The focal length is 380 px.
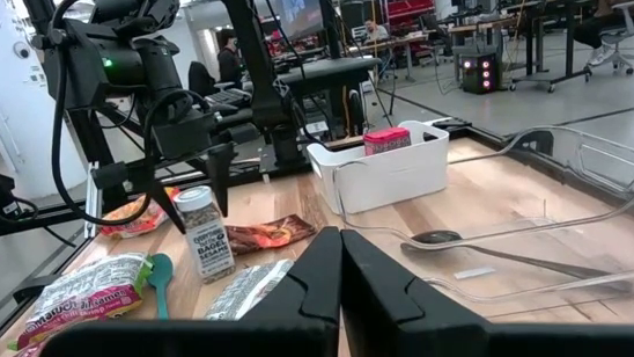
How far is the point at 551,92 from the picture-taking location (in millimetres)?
3933

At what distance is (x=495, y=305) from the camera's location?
335mm

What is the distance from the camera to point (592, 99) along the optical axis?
3.471m

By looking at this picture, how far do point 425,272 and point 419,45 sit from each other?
511.6cm

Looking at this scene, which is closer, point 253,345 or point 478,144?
point 253,345

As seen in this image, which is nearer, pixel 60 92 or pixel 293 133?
pixel 60 92

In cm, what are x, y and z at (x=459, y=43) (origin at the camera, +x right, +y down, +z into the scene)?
(177.8, -168.0, 471.8)

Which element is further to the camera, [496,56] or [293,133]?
[496,56]

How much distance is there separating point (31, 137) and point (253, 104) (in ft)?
12.147

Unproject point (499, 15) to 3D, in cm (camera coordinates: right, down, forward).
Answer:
(195.0, -174.2, 405.9)

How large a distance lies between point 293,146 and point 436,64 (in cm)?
458.8

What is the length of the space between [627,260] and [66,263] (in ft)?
2.350

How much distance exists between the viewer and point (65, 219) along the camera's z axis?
754 millimetres

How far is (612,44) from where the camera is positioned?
403.6cm

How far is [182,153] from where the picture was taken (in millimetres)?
392

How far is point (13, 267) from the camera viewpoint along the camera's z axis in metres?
2.606

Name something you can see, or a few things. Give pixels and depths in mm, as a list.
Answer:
- white label (204, 239): 423 mm

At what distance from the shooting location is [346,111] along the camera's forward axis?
1523 millimetres
